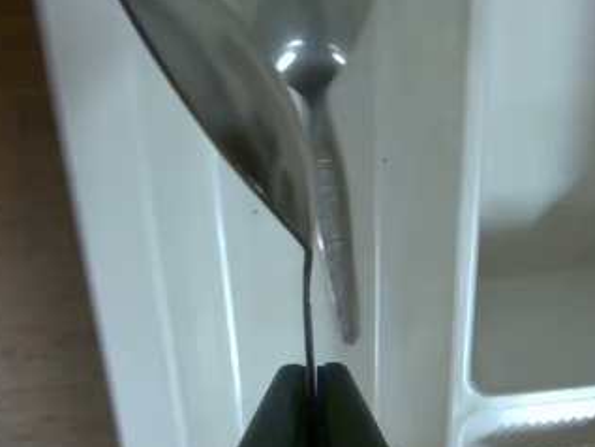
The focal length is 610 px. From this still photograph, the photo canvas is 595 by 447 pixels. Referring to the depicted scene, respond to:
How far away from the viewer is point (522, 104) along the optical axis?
187 millimetres

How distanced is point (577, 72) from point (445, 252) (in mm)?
76

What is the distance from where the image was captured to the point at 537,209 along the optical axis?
202 mm

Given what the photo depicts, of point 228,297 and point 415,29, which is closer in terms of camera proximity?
point 415,29

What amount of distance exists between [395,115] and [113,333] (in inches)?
3.87

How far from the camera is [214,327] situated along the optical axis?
0.215 metres

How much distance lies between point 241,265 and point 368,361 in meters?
0.058

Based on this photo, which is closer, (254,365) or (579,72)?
(579,72)

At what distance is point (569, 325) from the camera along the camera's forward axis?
0.191 metres

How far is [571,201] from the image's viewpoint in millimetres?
201

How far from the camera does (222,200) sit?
19.6 centimetres

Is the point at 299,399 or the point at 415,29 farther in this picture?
the point at 415,29

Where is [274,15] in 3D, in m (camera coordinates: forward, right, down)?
(0.167, -0.006, -0.058)

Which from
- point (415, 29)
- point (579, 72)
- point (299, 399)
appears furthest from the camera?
point (579, 72)

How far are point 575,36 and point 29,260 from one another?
18.8cm

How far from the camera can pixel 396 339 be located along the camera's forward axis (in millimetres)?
200

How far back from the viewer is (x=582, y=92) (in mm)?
187

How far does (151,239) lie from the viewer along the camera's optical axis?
0.504ft

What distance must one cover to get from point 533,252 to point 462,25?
98 mm

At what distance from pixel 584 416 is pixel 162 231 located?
18.5cm

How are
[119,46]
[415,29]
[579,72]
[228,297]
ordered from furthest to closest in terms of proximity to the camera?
[228,297] > [579,72] > [415,29] > [119,46]

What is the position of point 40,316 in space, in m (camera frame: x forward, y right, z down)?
(0.212, -0.087, 0.031)

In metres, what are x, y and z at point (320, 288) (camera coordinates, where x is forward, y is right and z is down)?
(0.211, 0.008, 0.022)
